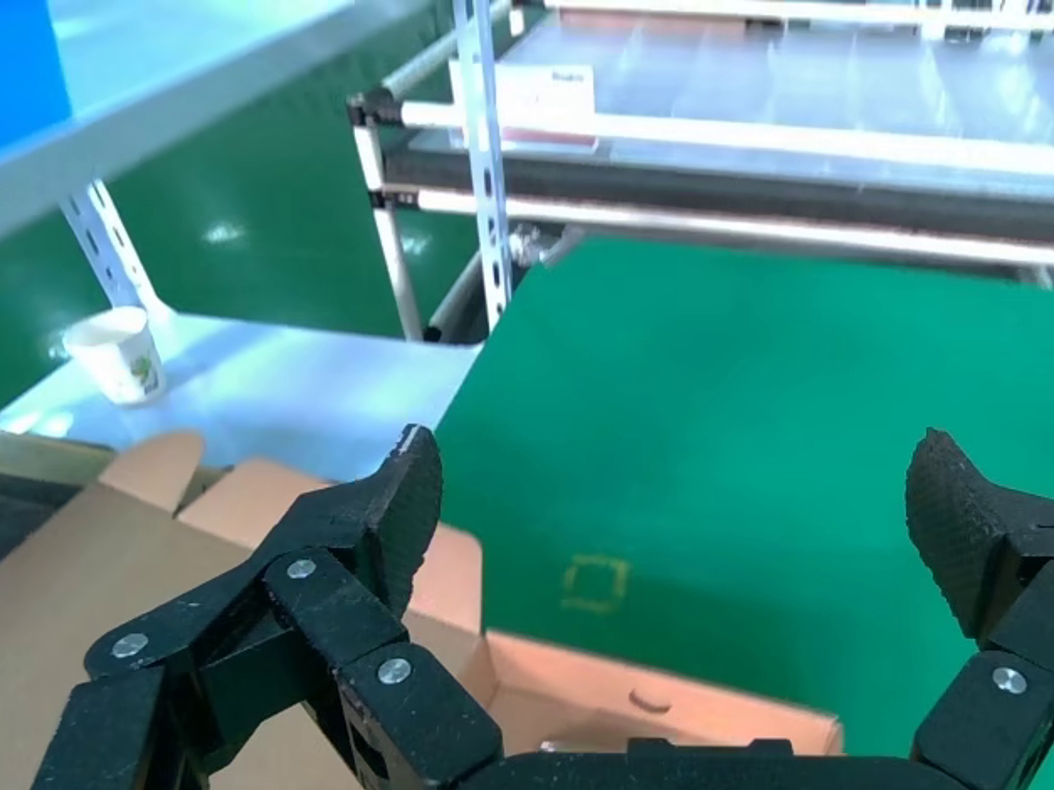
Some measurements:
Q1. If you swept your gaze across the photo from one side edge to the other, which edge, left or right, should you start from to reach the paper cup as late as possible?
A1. Right

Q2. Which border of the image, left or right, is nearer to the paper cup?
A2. Left

